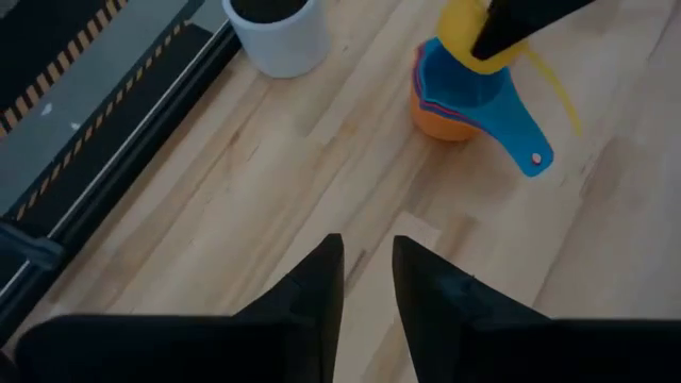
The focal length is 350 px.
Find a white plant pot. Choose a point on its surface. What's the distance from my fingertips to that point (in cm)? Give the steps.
Where the fingertips would meet: pixel (374, 254), depth: about 11.0 cm
White plant pot: pixel (275, 31), depth: about 31.2 cm
Forward = object depth - fingertip depth = 31.2 - 11.0 = 20.2 cm
Right of the fingertips: about -7.2 cm
Down from the fingertips: about -16.8 cm
Total distance = sqrt(forward^2 + right^2 + down^2) = sqrt(20.2^2 + (-7.2)^2 + (-16.8)^2) = 27.2 cm
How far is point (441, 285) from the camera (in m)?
0.07
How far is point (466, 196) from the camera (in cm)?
32.0
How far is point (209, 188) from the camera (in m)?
0.35
